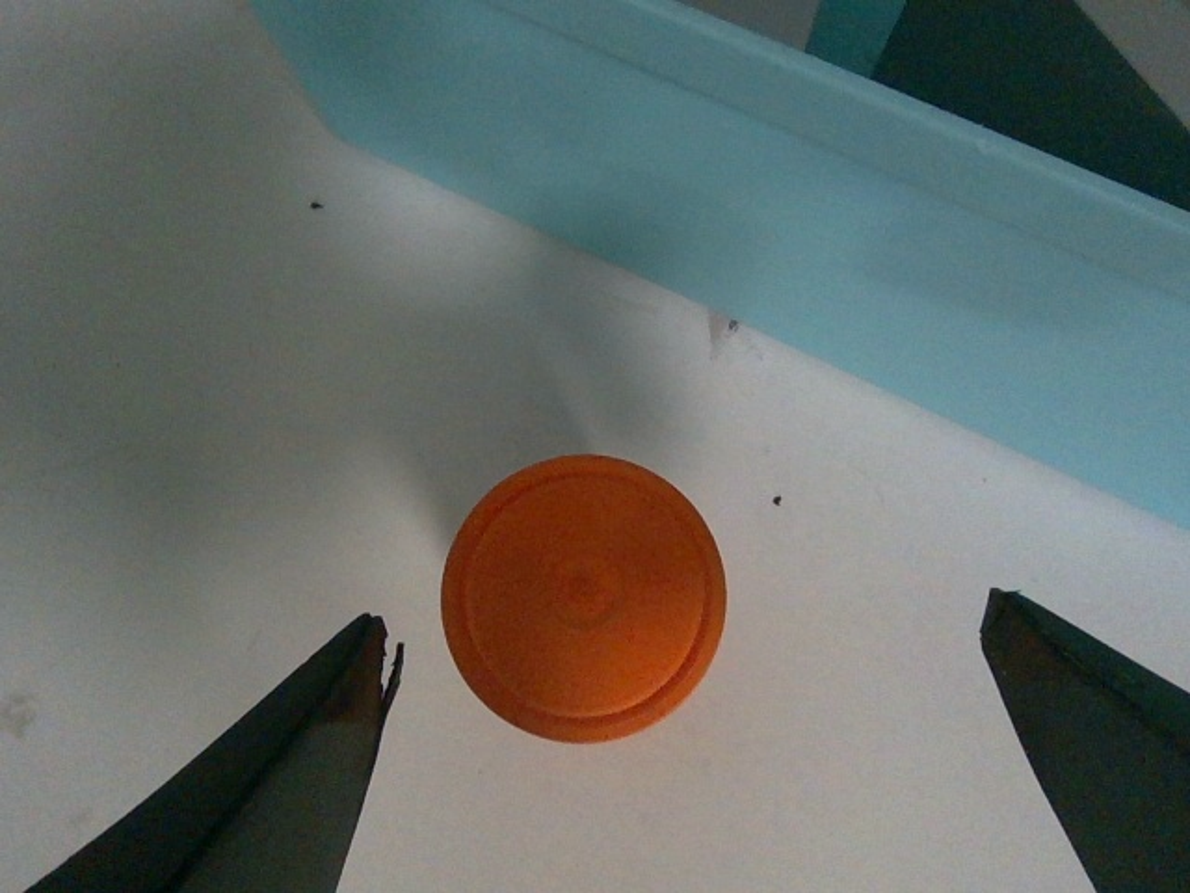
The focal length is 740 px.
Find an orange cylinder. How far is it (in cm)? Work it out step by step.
Position in the image: (581, 596)
Edge pixels: (482, 700), (683, 499)
Apparent span = sqrt((683 - 482)^2 + (700 - 499)^2) = 284 px
Physical span: about 4.5 cm
Distance = focal length * physical span / apparent span = 740 * 4.5 / 284 = 11.7 cm
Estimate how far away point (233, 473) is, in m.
0.203
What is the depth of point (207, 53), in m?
0.244
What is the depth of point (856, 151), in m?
0.132
